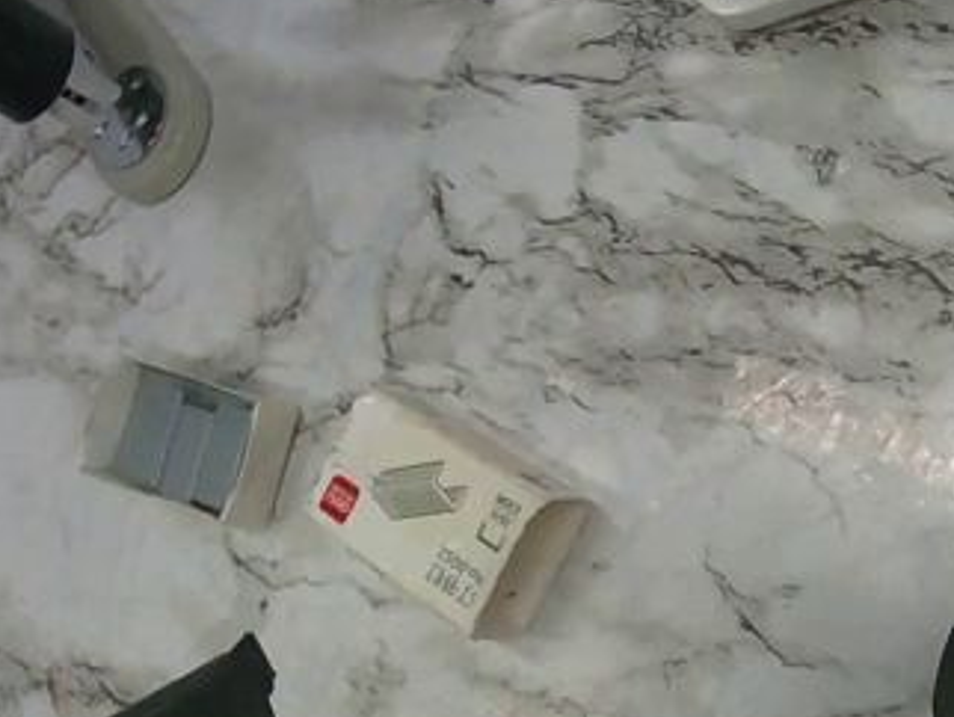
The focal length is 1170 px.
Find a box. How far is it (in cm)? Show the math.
Pixel: (434, 511)
Edge pixels: (399, 586), (487, 439)
Size in the image = sqrt((487 - 399)**2 + (586 - 439)**2) = 171 px
Actual size ~ 3.4 cm
Depth = focal length * actual size / size in the image = 1170 * 3.4 / 171 = 23.3 cm
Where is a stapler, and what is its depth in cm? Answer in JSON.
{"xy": [34, 7], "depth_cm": 26.6}
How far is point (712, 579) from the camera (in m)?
0.217
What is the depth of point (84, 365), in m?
0.312
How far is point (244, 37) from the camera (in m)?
0.300
